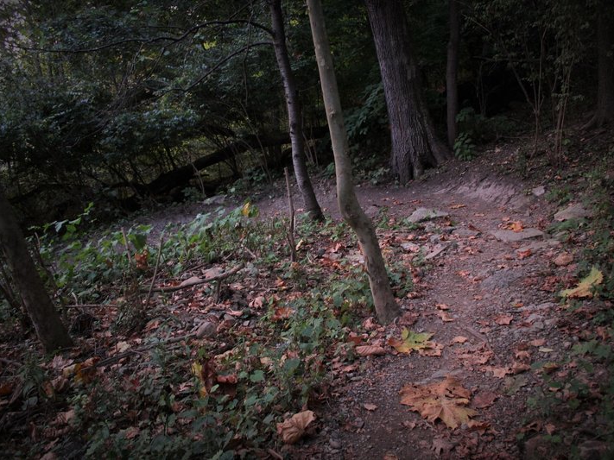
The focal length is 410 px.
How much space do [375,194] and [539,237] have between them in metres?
4.65

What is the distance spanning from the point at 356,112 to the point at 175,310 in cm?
822

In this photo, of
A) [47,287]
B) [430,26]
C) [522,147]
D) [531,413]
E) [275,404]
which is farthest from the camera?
[430,26]

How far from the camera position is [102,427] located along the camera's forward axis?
2.85 metres

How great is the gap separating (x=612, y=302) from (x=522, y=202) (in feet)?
11.4

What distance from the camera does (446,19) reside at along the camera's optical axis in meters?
11.2

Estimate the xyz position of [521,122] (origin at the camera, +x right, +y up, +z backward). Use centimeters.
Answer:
(530, 265, -1013)

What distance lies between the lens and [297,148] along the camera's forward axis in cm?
715

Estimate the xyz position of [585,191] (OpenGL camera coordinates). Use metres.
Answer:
(3.75, 0.52, -5.51)

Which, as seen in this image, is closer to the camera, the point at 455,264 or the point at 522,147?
the point at 455,264

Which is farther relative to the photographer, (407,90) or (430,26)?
(430,26)

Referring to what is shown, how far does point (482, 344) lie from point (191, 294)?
3427 millimetres

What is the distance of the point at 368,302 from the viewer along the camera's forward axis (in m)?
4.17

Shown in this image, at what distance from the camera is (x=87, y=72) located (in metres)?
7.73

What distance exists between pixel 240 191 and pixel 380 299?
9.12 meters

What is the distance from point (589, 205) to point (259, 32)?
22.6ft

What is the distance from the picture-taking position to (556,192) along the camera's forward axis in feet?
19.1

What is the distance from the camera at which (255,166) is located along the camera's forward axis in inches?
550

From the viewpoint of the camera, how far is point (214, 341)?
13.0ft

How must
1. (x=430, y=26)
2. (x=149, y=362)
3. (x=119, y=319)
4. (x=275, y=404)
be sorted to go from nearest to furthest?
1. (x=275, y=404)
2. (x=149, y=362)
3. (x=119, y=319)
4. (x=430, y=26)

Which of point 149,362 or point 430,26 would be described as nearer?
point 149,362

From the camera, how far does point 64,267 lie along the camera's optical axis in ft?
19.0

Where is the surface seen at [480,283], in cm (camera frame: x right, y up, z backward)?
(183, -56, -432)
